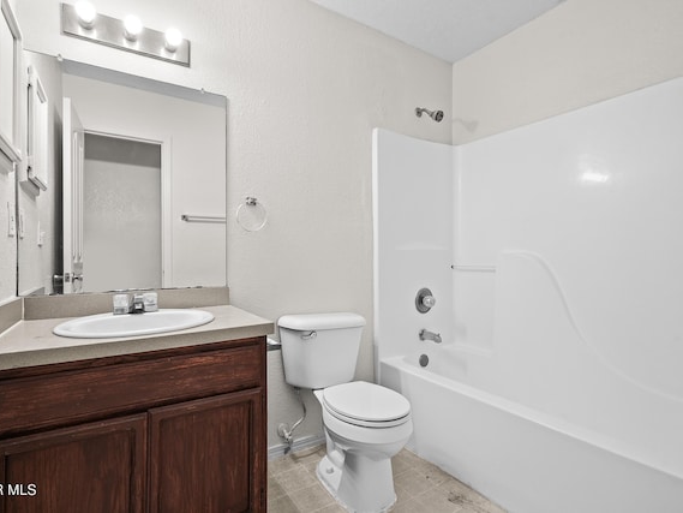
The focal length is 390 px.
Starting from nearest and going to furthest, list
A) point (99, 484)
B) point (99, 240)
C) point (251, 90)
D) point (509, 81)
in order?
point (99, 484)
point (99, 240)
point (251, 90)
point (509, 81)

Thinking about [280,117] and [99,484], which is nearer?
[99,484]

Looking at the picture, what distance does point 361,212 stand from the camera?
2.37 m

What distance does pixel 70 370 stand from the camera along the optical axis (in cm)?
107

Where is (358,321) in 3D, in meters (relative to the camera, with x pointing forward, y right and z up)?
(2.07, 0.09, -0.35)

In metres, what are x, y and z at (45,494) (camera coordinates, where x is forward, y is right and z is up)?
(1.04, -0.80, -0.64)

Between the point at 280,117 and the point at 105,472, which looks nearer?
the point at 105,472

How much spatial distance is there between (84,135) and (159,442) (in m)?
1.26

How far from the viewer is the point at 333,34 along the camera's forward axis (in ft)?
7.42

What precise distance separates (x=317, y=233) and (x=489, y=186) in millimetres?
1210

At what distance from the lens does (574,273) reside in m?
2.09

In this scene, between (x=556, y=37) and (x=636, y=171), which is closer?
(x=636, y=171)

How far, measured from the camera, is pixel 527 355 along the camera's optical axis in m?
2.23

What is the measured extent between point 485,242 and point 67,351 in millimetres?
2309

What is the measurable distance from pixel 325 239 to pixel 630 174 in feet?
5.07

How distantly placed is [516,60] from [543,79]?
25 cm

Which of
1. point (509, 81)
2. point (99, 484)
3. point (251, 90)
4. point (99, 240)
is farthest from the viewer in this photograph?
point (509, 81)

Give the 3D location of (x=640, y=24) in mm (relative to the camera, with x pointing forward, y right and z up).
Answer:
(1902, 1450, 1124)

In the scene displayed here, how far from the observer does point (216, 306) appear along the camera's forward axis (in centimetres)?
184

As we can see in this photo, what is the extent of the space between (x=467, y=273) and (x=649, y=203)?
110cm

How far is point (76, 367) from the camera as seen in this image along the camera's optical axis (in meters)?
1.08

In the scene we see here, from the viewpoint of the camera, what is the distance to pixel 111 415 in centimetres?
112

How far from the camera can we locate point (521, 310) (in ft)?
7.48
